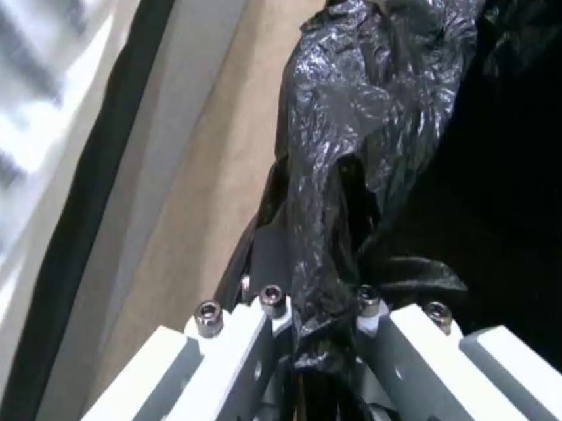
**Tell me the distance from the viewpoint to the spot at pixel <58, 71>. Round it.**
Around 0.22 metres.

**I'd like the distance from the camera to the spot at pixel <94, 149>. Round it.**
Around 0.32 metres.

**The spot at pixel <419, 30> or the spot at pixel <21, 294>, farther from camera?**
The spot at pixel <21, 294>.

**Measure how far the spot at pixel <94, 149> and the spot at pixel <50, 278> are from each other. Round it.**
Around 0.10 metres.

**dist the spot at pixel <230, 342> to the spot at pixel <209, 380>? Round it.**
Around 0.01 metres.

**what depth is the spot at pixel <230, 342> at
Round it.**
Around 0.08 metres.

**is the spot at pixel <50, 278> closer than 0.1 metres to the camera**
No.

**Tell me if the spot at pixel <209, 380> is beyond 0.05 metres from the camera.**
Yes.

